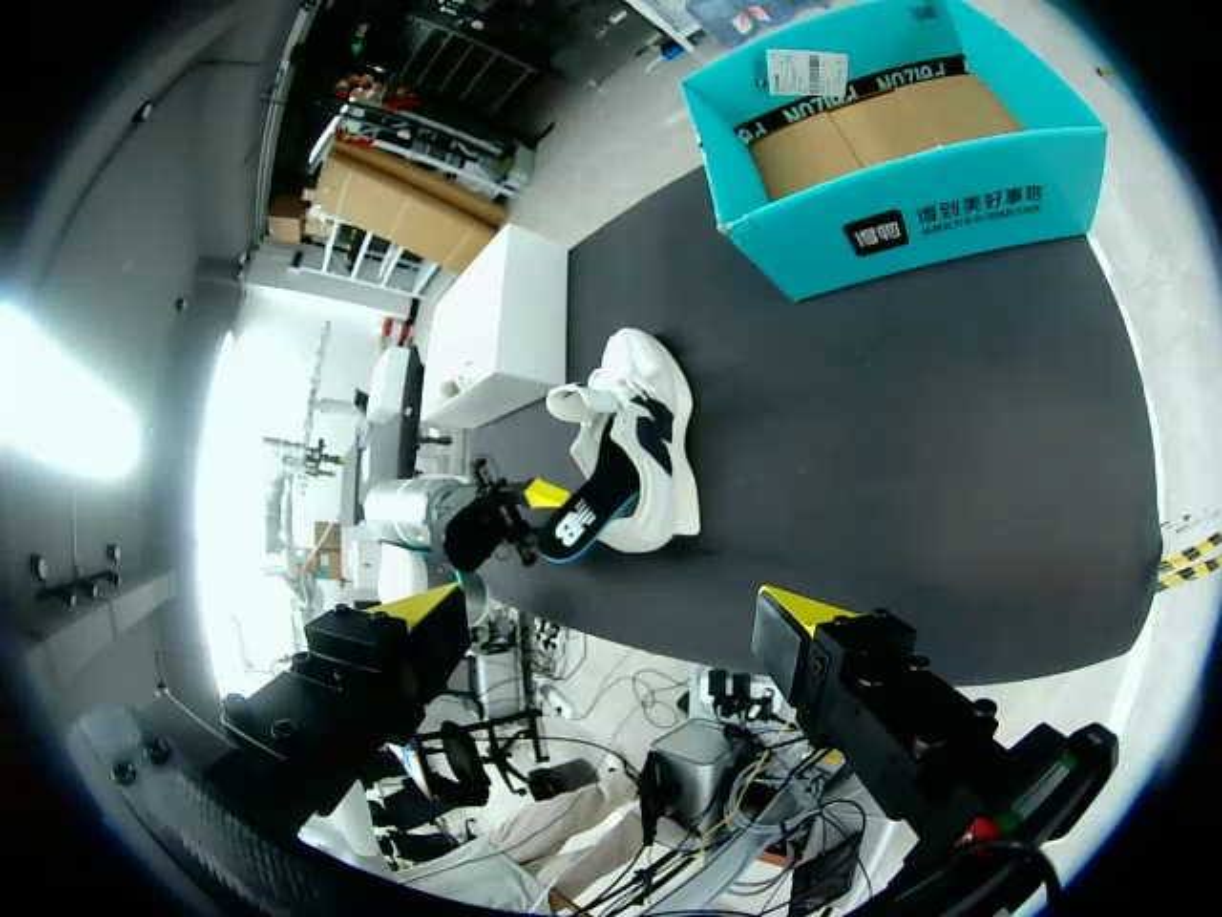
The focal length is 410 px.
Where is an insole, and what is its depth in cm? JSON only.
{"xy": [604, 497], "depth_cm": 41.0}
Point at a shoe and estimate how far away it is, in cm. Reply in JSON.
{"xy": [638, 396], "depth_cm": 46.0}
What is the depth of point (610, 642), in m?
1.576
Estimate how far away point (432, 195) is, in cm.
268.9
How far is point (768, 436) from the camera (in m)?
0.413
